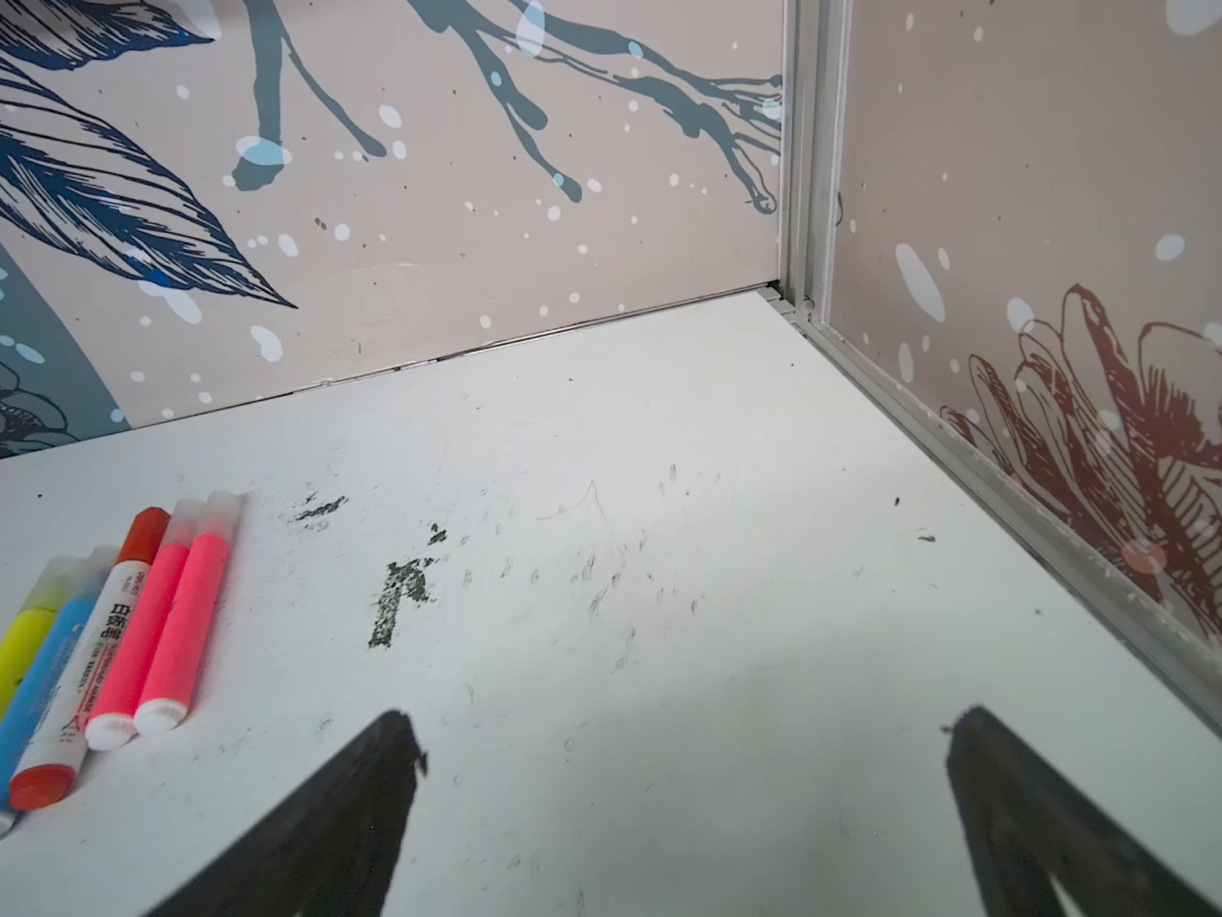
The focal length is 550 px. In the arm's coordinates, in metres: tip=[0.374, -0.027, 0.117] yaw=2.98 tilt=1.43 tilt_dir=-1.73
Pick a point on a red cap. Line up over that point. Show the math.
Red cap: at (38, 787)
Where the gripper would land: below the picture
Offset right in the picture: about -0.234 m
Offset up in the picture: about 0.044 m
Picture right, in the arm's axes = (cos(yaw), sin(yaw)) = (cos(2.98), sin(2.98)) = (-0.987, 0.161)
Picture up, in the arm's axes = (-sin(yaw), cos(yaw)) = (-0.161, -0.987)
Move = offset right * picture right + offset up * picture up = -0.234 * (-0.987, 0.161) + 0.044 * (-0.161, -0.987) = (0.224, -0.081) m
New position = tip + move = (0.374, -0.027) + (0.224, -0.081) = (0.598, -0.108) m
Length of the move = sqrt(0.224^2 + (-0.081)^2) = 0.238 m
Lined up to begin with (within 0.02 m)? 0.238 >= 0.02, so no
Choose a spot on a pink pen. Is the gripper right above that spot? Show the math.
Pink pen: at (179, 652)
Where the gripper would land: below the picture
Offset right in the picture: about -0.216 m
Offset up in the picture: about 0.090 m
Picture right, in the arm's axes = (cos(yaw), sin(yaw)) = (cos(2.98), sin(2.98)) = (-0.987, 0.161)
Picture up, in the arm's axes = (-sin(yaw), cos(yaw)) = (-0.161, -0.987)
Move = offset right * picture right + offset up * picture up = -0.216 * (-0.987, 0.161) + 0.090 * (-0.161, -0.987) = (0.199, -0.124) m
New position = tip + move = (0.374, -0.027) + (0.199, -0.124) = (0.573, -0.151) m
Length of the move = sqrt(0.199^2 + (-0.124)^2) = 0.234 m
Lined up (within 0.02 m)? 0.234 >= 0.02, so no
